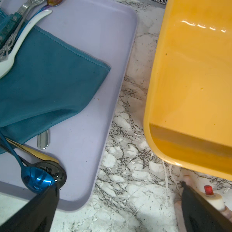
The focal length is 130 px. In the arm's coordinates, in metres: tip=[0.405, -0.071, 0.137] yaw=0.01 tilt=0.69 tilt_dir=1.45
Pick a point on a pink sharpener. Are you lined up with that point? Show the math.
Pink sharpener: pixel (217, 202)
Where the gripper would land if lowered straight down: (108, 166)
Offset right in the picture ≈ 0.130 m
Offset up in the picture ≈ -0.032 m
Picture right, in the arm's axes = (cos(yaw), sin(yaw)) = (cos(0.01), sin(0.01)) = (1.000, 0.010)
Picture up, in the arm's axes = (-sin(yaw), cos(yaw)) = (-0.010, 1.000)
Move = offset right · picture right + offset up · picture up = 0.130 · (1.000, 0.010) + (-0.032) · (-0.010, 1.000) = (0.130, -0.031) m
Goal = tip + move = (0.405, -0.071) + (0.130, -0.031) = (0.535, -0.102) m
Length of the move = √(0.130² + (-0.031)²) = 0.134 m
Lined up (within 0.02 m)? 0.134 ≥ 0.02, so no
